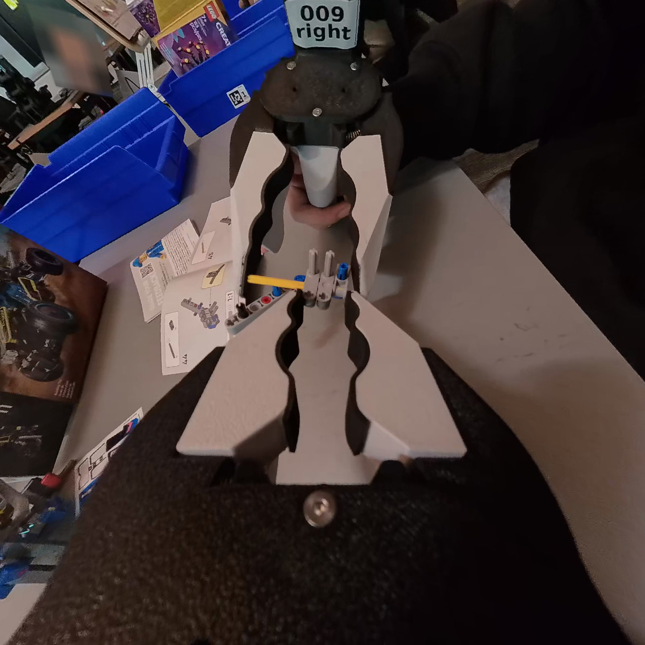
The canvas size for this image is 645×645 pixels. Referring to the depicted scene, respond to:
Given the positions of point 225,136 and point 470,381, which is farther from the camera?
point 225,136

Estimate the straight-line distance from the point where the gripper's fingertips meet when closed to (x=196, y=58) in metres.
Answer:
0.68

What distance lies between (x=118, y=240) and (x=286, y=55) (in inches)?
18.09

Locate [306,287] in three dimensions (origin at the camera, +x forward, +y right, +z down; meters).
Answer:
(0.145, -0.009, -0.019)

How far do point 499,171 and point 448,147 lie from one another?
0.237 feet

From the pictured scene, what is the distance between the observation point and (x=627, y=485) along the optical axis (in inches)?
4.82

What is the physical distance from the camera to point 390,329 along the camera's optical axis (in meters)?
0.10

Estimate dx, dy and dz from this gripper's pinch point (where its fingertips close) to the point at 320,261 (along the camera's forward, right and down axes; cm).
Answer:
(10.9, -0.1, -4.4)

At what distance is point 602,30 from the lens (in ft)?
0.65

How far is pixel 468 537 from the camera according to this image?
46 mm

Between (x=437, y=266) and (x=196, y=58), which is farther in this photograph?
(x=196, y=58)

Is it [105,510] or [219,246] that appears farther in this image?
[219,246]

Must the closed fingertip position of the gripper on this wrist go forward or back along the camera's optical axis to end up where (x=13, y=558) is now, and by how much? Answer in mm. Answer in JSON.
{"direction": "forward", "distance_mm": 35}

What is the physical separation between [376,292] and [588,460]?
154 millimetres

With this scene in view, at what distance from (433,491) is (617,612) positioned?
13.6cm

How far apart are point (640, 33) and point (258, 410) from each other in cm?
35.5

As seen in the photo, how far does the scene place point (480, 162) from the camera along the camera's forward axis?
277 millimetres

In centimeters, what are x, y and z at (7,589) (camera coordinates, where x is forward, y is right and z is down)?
(18.4, -21.5, 18.2)

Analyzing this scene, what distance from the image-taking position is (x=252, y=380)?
82 millimetres

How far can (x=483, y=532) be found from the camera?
47 mm

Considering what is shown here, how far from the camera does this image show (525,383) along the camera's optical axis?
0.507 ft

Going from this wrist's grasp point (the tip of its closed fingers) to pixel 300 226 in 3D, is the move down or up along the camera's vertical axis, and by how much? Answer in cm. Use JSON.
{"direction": "up", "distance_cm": 9.1}

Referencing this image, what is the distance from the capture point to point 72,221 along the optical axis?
0.42 m

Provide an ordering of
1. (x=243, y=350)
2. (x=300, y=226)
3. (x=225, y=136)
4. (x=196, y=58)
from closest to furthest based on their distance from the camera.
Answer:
(x=243, y=350) → (x=300, y=226) → (x=225, y=136) → (x=196, y=58)

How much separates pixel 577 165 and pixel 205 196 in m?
0.43

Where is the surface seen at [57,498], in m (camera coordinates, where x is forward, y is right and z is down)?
(0.237, -0.232, 0.154)

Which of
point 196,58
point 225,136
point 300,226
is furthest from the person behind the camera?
point 196,58
